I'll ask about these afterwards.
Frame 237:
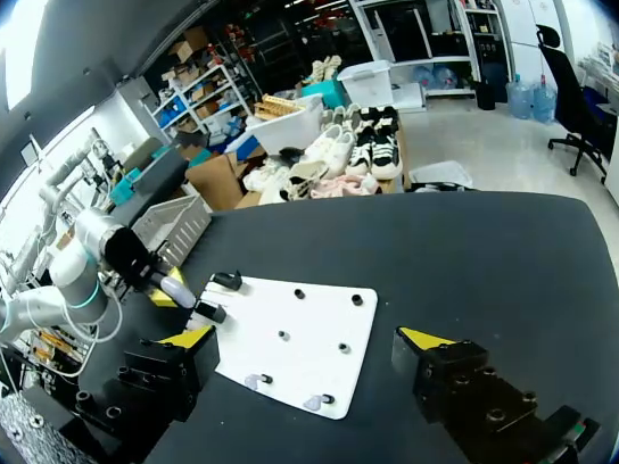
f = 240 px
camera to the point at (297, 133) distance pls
46.6 in

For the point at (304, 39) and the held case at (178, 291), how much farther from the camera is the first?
92.3 in

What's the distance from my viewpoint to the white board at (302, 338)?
10.6 in

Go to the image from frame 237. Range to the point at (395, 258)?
12.0 in

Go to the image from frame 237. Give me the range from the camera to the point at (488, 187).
49.1 in

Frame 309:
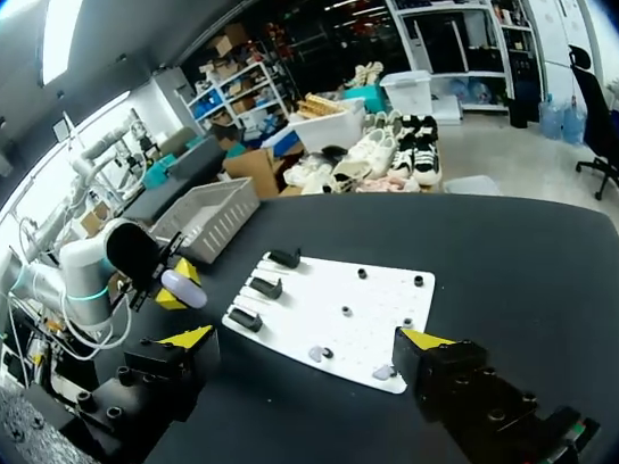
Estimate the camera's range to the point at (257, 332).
12.6 in

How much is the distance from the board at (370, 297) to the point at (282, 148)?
84.9 in

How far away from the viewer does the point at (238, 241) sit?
21.2 in

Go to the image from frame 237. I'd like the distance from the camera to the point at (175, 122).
156.5 in

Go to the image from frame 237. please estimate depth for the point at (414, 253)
11.7 in

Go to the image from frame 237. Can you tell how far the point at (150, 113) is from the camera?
151.9 in

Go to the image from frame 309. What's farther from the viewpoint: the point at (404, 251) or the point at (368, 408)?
the point at (404, 251)

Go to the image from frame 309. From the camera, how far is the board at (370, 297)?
11.7 in

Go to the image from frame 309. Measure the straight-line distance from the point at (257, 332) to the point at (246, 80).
157.3 in

